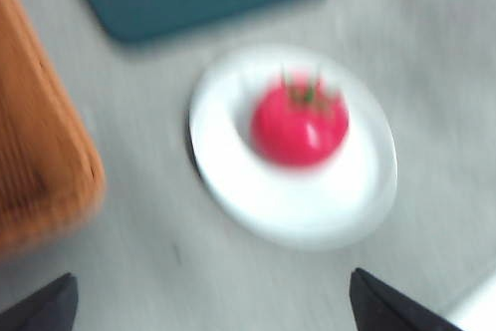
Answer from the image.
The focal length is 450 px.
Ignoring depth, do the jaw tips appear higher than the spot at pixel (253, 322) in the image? yes
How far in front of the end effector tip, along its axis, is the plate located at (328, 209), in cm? 24.4 centimetres
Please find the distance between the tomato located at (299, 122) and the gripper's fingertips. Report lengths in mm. 251 millimetres
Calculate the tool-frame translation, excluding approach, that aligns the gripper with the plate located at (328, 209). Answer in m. right by 0.094 metres, down by 0.091 metres
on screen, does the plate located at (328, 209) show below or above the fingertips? above
